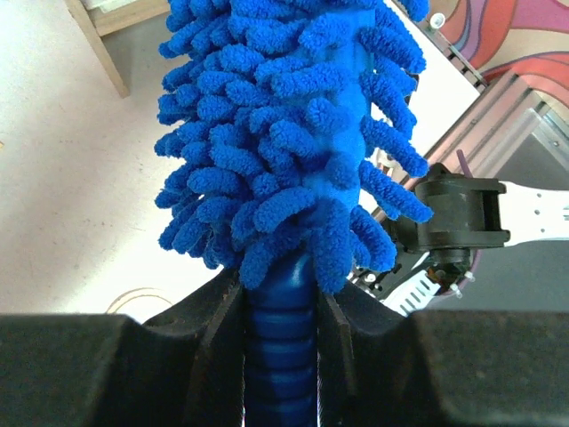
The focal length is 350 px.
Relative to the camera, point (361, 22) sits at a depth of four inches.
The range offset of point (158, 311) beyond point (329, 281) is twelve inches.
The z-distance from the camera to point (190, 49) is five inches.
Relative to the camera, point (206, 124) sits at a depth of four inches.
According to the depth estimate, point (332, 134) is four inches from the camera.
